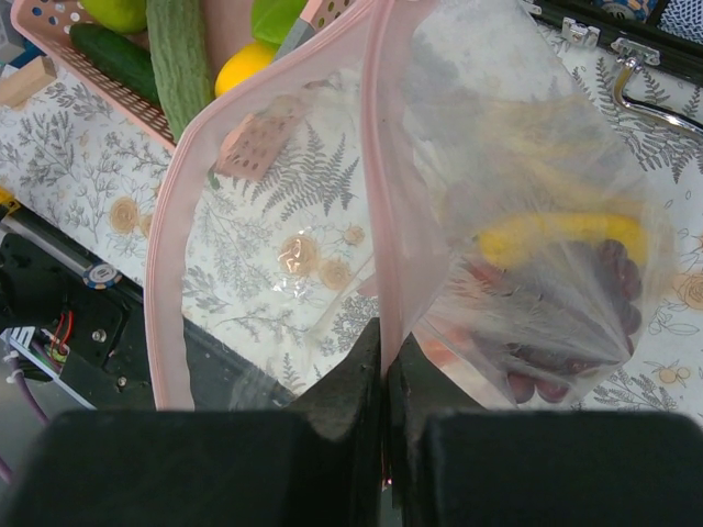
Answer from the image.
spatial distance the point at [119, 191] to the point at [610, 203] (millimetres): 484
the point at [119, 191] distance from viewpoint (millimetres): 533
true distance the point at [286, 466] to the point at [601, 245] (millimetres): 343
